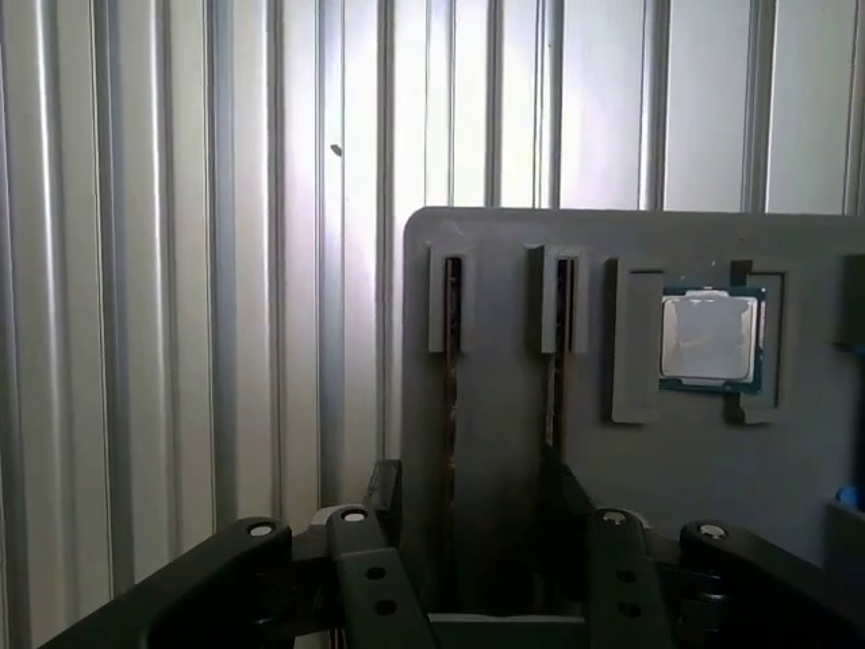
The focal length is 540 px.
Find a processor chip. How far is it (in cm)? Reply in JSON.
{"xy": [712, 325], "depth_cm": 18.5}
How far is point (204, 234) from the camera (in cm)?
19.5
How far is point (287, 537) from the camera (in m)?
0.102
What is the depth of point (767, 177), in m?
0.197
